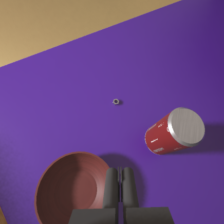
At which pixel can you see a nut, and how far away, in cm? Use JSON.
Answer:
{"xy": [116, 100], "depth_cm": 39.5}

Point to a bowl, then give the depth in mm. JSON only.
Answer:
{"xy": [69, 189], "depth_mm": 320}

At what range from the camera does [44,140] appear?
13.63 inches

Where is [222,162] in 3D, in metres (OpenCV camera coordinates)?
(0.254, 0.115, 0.384)

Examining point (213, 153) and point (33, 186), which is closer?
point (33, 186)

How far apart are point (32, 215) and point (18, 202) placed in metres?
0.033

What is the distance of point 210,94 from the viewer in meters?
0.447

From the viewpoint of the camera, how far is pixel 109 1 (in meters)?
1.512

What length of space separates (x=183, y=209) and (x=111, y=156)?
175mm

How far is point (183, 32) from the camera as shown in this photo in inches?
20.32

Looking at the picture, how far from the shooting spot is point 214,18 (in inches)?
22.32

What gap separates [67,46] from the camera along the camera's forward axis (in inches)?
16.96

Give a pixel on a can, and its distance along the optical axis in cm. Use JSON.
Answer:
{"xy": [176, 132], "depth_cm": 26.0}

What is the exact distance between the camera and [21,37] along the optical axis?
1234 millimetres

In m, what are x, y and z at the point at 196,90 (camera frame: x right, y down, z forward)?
(0.231, -0.058, 0.444)

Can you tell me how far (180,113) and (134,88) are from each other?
16.8 centimetres

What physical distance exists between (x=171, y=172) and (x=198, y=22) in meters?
0.504

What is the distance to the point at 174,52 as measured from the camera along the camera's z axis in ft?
1.577
